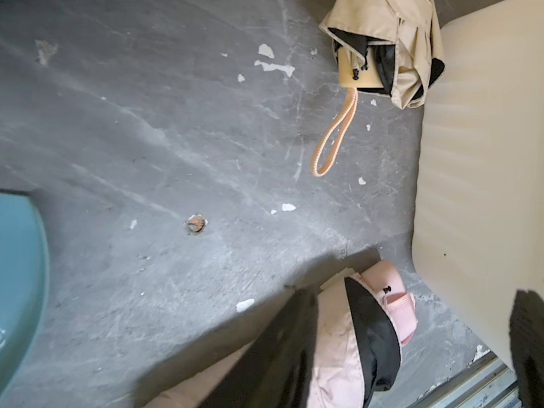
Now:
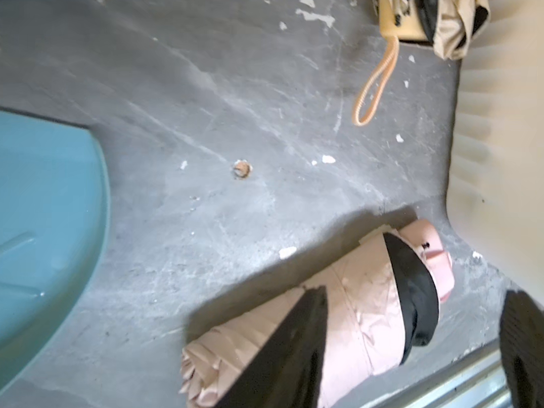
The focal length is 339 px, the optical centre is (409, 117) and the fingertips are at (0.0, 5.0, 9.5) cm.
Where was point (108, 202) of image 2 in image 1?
[47, 271]
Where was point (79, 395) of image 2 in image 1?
out of view
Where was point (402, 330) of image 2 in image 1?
[361, 382]
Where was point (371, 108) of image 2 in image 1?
[331, 159]
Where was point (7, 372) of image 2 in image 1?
out of view
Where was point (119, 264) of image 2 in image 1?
[59, 333]
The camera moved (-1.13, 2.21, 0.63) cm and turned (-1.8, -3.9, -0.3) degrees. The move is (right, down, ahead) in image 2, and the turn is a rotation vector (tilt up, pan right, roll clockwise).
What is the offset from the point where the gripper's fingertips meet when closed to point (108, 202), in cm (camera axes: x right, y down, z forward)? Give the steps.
Same point in image 1: (47, 271)
Lens distortion: small
With the camera's turn undone = (47, 271) rotated by (1.8, 3.9, 0.3) degrees = (97, 247)
Parallax in y = 247 - 202 = 45 px
Pixels from centre = 247 - 117 = 130 px
Depth = (focal length * move down - pixels from centre * move ahead) / parallax = (339 * 2.21 - 130 * 0.63) / 45 = (749.19 - 81.9) / 45 = 667.29 / 45 = 14.8 cm
Right of the camera ~ -13.2 cm
Down from the camera ~ 3.5 cm
Offset = (right, down, depth) - fingertips = (-13.2, 3.5, 14.8) - (0.0, 5.0, 9.5) = (-13.2, -1.5, 5.3) cm
Between the fingers? no
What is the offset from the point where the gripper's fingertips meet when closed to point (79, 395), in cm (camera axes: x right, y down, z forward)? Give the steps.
Same point in image 1: out of view, so can't triangulate
Estimated depth ~ 16.7 cm
Right of the camera ~ -16.3 cm
Down from the camera ~ 12.8 cm
Offset = (right, down, depth) - fingertips = (-16.3, 12.8, 16.7) - (0.0, 5.0, 9.5) = (-16.3, 7.8, 7.2) cm
Between the fingers? no
